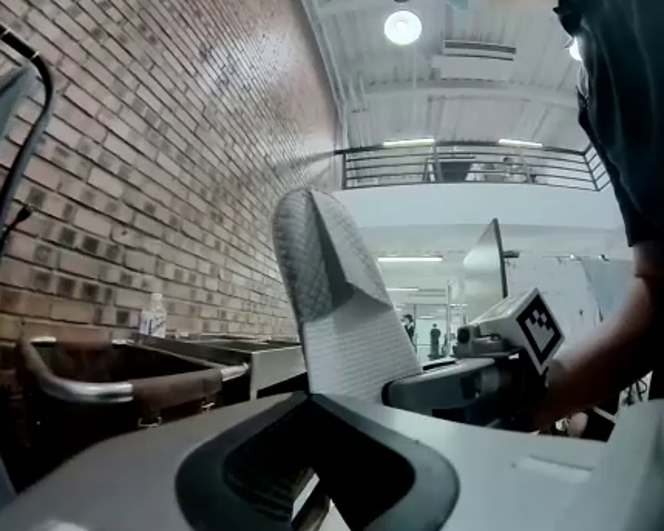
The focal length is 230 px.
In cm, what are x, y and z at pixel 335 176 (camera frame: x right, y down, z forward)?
(7.7, -146.0, 373.4)

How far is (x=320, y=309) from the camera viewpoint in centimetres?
20.2

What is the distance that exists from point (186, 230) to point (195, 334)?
41.1cm

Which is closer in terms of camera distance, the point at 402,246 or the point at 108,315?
the point at 108,315

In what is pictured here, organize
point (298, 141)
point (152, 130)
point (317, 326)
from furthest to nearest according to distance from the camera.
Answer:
point (298, 141), point (152, 130), point (317, 326)

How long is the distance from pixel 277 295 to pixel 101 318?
1175mm

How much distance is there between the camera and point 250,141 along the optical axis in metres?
1.267

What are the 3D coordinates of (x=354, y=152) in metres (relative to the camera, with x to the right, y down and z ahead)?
(0.398, -1.919, 3.776)

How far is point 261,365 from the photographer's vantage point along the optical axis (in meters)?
0.430

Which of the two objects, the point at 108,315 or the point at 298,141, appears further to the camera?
the point at 298,141

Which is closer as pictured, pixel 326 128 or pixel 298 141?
pixel 298 141

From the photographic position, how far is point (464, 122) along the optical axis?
179.40 inches

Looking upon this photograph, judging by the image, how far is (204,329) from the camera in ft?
2.858

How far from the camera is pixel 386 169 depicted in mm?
3705

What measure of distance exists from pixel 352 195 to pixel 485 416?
3414 millimetres

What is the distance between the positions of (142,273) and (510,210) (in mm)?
3884

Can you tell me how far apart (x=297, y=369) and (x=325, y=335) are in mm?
463

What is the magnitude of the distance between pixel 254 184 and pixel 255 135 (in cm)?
33.6

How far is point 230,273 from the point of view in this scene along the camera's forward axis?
1.076 meters

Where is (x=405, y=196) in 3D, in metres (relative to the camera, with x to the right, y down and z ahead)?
(1.035, -0.970, 3.205)

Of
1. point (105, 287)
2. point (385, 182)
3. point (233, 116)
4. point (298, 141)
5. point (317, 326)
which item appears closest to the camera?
point (317, 326)

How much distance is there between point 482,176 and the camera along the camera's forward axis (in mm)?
3359

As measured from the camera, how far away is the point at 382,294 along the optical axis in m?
0.229
